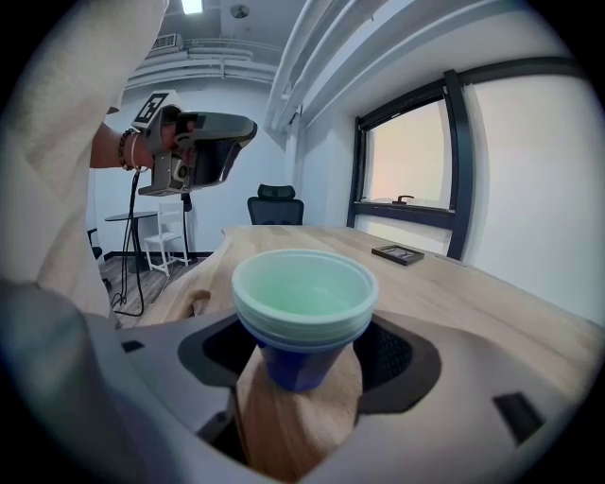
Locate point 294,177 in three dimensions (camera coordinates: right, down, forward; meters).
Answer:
(-0.051, -0.693, 1.724)

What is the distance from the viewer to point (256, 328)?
0.061m

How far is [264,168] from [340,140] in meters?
1.264

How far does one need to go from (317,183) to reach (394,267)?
1.255 metres

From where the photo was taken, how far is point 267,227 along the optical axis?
0.749 meters

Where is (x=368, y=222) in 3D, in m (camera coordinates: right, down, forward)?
(0.610, -0.084, 1.169)

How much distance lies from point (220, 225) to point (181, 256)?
0.841 meters

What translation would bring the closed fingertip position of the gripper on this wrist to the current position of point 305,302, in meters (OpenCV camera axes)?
(0.013, 0.001, -0.004)

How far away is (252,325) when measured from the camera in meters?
0.061

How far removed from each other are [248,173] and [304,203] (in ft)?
3.278

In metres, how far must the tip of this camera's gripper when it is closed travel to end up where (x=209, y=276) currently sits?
0.181

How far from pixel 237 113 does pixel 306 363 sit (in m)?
2.659

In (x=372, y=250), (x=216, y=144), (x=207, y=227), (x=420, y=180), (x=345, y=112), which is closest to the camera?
(x=216, y=144)

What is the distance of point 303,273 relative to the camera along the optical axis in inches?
4.05

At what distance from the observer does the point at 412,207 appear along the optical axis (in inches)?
29.82

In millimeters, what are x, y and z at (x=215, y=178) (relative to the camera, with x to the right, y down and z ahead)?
(-132, -85, 198)

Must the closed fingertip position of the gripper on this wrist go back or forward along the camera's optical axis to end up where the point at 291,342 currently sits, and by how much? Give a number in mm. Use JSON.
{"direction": "back", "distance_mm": 48}

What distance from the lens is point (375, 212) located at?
1056 mm

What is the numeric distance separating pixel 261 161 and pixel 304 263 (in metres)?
2.239

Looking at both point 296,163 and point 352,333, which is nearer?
point 352,333

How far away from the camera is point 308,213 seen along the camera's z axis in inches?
63.11

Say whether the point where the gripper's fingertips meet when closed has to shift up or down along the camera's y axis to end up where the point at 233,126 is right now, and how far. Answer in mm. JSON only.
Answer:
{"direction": "up", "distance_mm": 194}

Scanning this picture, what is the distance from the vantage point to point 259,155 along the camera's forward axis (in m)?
1.951

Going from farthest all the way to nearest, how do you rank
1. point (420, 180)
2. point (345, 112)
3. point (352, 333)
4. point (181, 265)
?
point (181, 265) > point (345, 112) > point (420, 180) > point (352, 333)

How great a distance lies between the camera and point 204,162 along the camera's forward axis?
0.185 metres

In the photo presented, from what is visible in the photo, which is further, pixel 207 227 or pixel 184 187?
pixel 207 227

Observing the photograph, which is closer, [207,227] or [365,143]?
[365,143]
